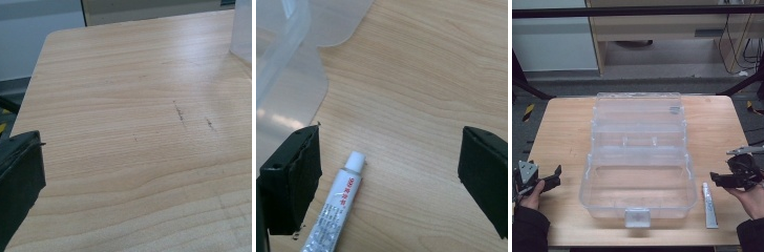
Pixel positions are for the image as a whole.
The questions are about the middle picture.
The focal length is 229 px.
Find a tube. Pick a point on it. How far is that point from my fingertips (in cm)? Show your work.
Where the fingertips would meet: pixel (388, 139), depth ≈ 11.2 cm
Tube: pixel (333, 209), depth ≈ 18.0 cm
Ahead = object depth - fingertip depth = 18.0 - 11.2 = 6.8 cm
Right of the fingertips ≈ -3.8 cm
Down from the fingertips ≈ 5.9 cm
Straight-line distance = √(ahead² + right² + down²) = √(6.8² + (-3.8)² + 5.9²) = 9.8 cm
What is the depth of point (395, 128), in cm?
21.9
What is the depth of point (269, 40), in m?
0.255
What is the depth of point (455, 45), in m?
0.248
